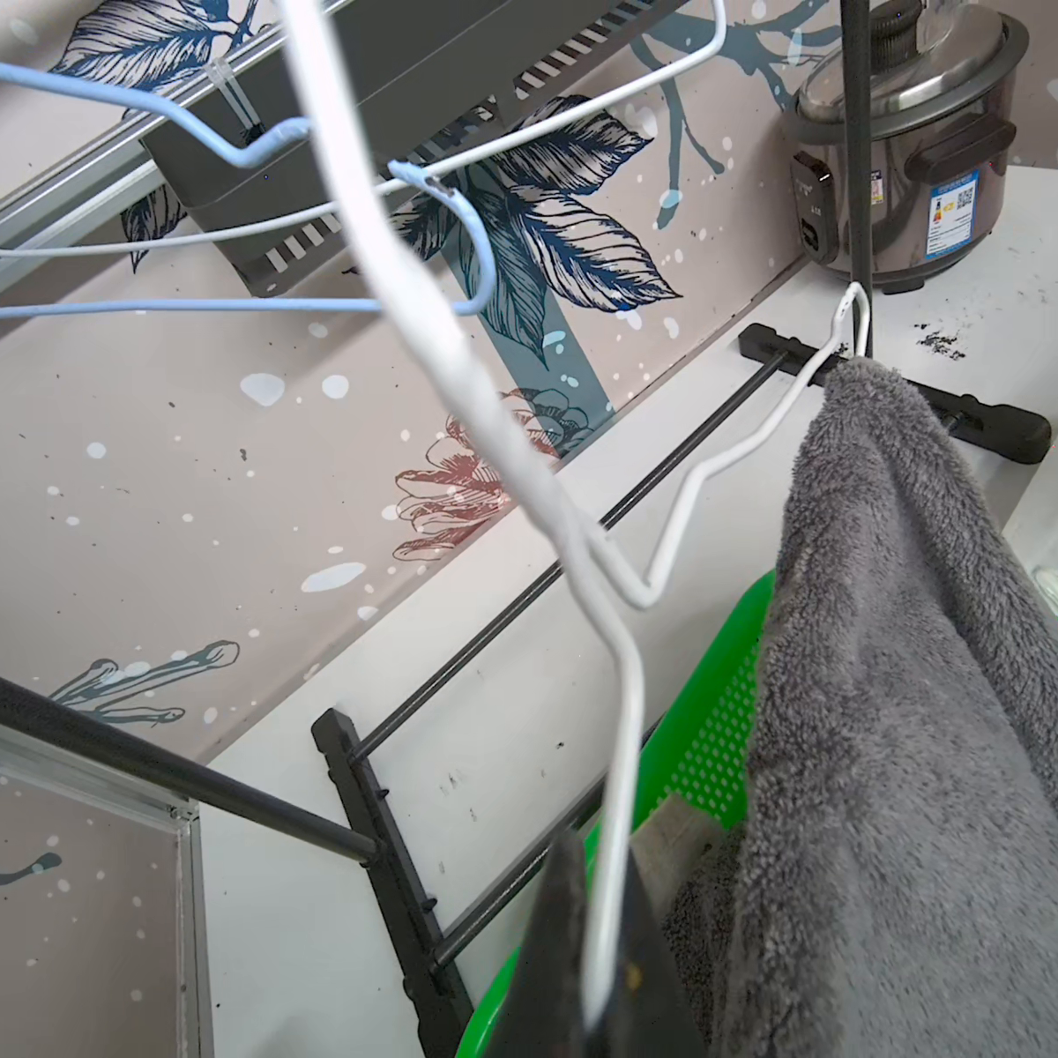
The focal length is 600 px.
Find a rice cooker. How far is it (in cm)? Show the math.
Location: (945, 130)
Opposite edges: (785, 127), (1007, 159)
Size in pixels = sqrt((1007 - 785)**2 + (159 - 127)**2) = 224 px
Actual size ~ 20.1 cm
Distance from the camera = focal length * actual size / size in pixels = 600 * 20.1 / 224 = 53.8 cm
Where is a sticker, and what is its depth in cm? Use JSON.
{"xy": [957, 196], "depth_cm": 55.2}
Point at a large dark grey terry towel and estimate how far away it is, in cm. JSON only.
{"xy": [927, 905], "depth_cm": 14.2}
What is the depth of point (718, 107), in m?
0.65
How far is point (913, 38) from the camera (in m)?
0.53
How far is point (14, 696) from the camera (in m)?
0.27
